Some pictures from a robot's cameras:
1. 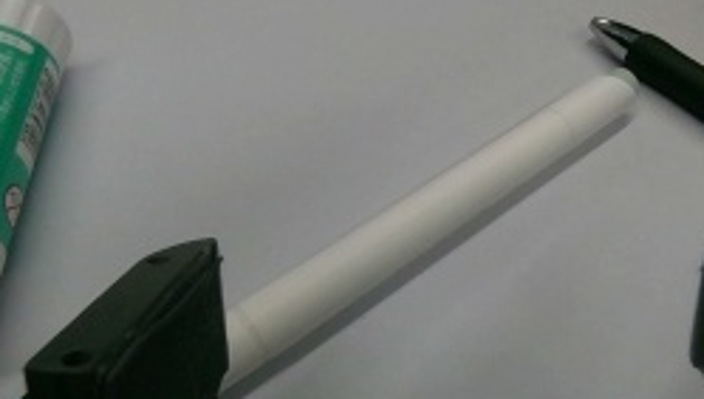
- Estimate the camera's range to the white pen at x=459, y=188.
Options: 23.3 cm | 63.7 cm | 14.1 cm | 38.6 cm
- 14.1 cm
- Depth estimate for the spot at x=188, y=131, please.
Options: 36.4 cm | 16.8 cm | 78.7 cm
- 16.8 cm
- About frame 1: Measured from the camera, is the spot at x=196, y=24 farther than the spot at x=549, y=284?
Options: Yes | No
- Yes
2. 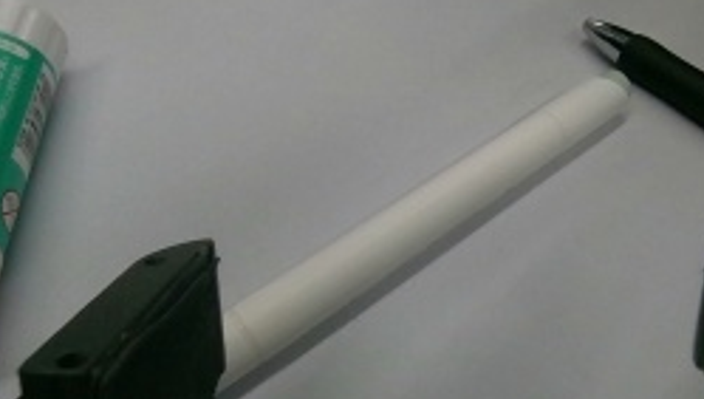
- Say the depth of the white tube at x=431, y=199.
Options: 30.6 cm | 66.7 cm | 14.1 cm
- 14.1 cm
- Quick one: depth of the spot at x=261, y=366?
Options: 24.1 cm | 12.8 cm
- 12.8 cm
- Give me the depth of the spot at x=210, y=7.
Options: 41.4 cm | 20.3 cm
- 20.3 cm
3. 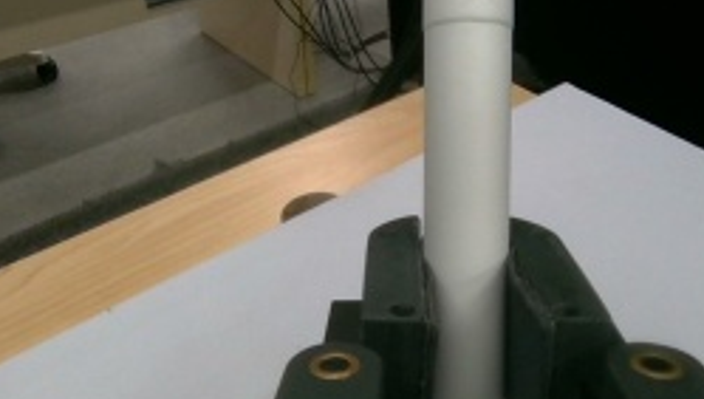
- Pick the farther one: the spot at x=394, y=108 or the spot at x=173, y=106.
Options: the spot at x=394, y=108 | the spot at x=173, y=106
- the spot at x=173, y=106
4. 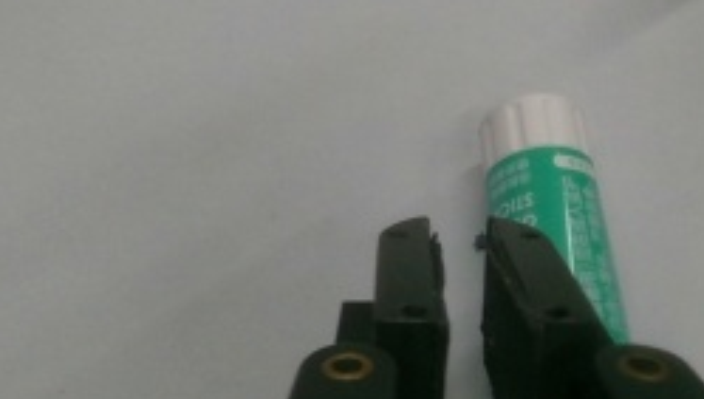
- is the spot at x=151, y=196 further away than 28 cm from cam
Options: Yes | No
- No
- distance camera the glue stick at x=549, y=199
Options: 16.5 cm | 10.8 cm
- 10.8 cm
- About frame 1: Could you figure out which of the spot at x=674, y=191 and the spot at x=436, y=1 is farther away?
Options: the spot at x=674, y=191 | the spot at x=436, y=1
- the spot at x=436, y=1
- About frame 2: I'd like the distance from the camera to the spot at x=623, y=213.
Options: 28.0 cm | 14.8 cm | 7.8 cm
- 14.8 cm
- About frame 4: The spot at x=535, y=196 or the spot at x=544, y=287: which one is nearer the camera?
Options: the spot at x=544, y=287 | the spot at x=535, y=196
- the spot at x=544, y=287
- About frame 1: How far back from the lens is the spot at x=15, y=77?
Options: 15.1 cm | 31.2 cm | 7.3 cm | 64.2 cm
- 15.1 cm
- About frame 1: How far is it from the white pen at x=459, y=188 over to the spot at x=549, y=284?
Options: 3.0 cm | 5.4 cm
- 3.0 cm
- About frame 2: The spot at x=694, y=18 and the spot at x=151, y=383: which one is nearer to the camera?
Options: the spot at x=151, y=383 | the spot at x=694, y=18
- the spot at x=151, y=383
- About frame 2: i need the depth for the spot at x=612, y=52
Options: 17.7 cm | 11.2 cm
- 17.7 cm
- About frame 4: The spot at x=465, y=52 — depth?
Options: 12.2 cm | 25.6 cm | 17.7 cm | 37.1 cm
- 17.7 cm
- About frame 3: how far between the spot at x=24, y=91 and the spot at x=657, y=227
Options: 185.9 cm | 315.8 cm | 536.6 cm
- 185.9 cm
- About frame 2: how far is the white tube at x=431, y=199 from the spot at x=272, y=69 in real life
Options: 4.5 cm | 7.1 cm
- 7.1 cm
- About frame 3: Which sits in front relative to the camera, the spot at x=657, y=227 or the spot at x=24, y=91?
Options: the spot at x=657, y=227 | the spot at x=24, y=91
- the spot at x=657, y=227
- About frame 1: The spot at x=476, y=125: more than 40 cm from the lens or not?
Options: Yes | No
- No
